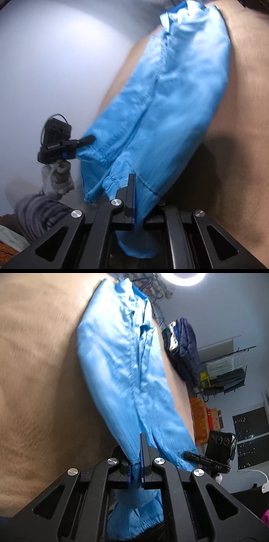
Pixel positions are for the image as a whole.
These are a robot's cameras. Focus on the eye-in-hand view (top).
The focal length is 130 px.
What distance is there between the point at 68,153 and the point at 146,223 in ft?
0.907

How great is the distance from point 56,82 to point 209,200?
27.12 inches

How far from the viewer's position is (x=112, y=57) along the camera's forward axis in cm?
63.2

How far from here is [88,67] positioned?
0.580 metres

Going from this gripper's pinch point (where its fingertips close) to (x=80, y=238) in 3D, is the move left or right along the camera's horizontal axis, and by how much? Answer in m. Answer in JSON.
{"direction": "left", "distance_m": 0.030}

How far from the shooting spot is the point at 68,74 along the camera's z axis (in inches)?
21.02

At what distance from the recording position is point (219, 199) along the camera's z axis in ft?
0.334

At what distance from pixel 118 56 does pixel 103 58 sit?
0.094m

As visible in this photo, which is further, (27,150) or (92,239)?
(27,150)

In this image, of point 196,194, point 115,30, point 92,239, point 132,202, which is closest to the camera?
point 92,239

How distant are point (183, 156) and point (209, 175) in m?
0.070

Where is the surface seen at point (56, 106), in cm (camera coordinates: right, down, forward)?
(-36.9, -13.8, 53.4)

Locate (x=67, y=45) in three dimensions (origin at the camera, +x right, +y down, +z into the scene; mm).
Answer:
(-340, -466, 494)

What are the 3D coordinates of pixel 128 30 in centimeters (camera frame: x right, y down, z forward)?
(-3.9, -66.7, 63.9)

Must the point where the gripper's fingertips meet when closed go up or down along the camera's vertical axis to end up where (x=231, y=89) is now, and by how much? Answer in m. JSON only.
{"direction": "up", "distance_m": 0.105}

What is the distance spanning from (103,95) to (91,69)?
154mm

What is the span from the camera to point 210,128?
0.467ft

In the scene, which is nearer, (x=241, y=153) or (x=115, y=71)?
(x=241, y=153)

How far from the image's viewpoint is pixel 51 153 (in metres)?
0.277

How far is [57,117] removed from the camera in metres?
0.542

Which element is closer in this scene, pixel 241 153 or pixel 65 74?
pixel 241 153

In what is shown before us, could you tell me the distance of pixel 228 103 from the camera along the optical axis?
0.131 m

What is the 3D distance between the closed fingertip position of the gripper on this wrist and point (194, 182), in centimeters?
7.3

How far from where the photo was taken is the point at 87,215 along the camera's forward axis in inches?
2.68

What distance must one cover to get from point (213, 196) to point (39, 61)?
0.771 m

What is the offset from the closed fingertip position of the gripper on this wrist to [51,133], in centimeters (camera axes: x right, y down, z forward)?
(-21.4, -4.7, 16.2)

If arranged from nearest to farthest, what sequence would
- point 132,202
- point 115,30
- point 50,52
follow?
point 132,202 < point 50,52 < point 115,30
